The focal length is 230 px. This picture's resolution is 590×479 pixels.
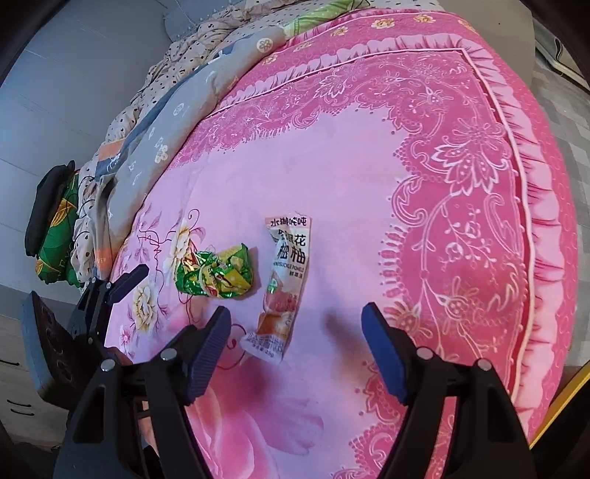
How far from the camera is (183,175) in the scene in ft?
1.261

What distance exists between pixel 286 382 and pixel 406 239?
0.516ft

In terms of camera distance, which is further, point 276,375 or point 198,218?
point 198,218

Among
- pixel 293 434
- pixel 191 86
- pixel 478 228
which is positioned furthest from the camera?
pixel 191 86

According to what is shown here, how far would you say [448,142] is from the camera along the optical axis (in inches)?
5.88

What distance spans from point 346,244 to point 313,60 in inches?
13.23

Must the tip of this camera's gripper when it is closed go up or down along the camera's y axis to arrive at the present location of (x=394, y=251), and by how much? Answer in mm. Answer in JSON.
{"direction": "up", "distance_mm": 36}

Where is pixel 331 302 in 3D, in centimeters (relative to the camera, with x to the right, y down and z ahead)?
(3.0, 4.2, 18.2)

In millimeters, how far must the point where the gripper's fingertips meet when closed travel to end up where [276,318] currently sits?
69

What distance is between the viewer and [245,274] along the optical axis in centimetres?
22.1

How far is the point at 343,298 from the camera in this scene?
0.581ft

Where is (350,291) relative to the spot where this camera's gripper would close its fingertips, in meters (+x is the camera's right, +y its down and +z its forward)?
(0.043, -0.005, 0.045)

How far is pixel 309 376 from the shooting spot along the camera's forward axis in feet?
0.561

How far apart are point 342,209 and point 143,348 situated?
0.388m

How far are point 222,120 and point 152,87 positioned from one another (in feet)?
4.197

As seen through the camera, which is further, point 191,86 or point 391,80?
point 191,86

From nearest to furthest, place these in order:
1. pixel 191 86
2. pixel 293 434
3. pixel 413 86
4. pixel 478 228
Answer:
pixel 478 228 < pixel 293 434 < pixel 413 86 < pixel 191 86

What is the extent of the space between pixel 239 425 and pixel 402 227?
251 mm

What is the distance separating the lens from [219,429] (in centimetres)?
19.3

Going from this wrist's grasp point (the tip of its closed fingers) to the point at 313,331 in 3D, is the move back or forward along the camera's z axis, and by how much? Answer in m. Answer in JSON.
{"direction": "forward", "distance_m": 0.055}

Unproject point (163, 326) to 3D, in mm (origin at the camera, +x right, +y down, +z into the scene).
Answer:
(-203, 116, 297)

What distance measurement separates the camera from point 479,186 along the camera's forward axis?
0.130 meters

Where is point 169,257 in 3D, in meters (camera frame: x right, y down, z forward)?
(-0.207, 0.010, 0.334)

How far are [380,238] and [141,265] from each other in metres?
0.228

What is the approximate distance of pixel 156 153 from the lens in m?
0.446

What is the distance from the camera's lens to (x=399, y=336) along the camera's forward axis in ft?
0.284

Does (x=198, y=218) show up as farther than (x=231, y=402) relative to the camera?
Yes
